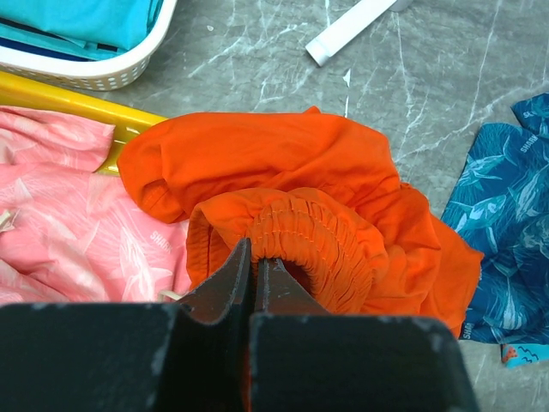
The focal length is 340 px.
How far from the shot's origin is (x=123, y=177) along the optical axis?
0.288 meters

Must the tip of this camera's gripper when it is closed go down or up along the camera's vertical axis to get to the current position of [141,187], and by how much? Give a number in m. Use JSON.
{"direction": "up", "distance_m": 0.035}

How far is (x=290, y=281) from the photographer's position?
97mm

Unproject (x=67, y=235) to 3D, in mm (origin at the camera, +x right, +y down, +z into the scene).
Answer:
(-180, 24, 291)

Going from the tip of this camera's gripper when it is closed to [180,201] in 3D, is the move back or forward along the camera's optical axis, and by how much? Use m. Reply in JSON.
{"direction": "forward", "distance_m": 0.133}

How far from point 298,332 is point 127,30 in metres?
0.344

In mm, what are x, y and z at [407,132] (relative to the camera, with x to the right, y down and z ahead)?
(179, -100, 444)

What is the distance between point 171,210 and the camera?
29.6 cm

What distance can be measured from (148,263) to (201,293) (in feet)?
0.810

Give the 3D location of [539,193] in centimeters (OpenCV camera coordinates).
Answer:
(36.4, -2.0, 45.4)

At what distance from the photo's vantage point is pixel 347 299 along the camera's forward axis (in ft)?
0.480

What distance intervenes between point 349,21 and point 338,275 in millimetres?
382

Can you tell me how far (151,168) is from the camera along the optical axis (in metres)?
0.276

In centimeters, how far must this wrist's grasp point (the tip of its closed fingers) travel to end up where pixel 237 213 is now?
2.0

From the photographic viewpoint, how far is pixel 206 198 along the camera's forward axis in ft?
0.931

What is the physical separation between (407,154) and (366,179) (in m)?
0.155

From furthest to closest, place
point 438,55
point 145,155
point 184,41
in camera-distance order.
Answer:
point 438,55 > point 184,41 > point 145,155

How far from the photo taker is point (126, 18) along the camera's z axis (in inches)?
11.66

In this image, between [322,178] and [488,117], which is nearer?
[322,178]

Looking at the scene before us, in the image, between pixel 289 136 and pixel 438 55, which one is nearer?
pixel 289 136

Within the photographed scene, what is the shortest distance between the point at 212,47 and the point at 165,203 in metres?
0.202

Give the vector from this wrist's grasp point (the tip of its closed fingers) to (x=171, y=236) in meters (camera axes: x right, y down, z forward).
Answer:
(-0.091, 0.009, 0.171)

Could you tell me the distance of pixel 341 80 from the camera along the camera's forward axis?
425 mm

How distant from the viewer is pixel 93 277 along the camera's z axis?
0.285m

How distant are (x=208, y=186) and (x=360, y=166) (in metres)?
0.142

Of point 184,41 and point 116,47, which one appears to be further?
point 184,41

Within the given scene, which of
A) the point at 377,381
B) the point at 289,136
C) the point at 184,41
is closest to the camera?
the point at 377,381
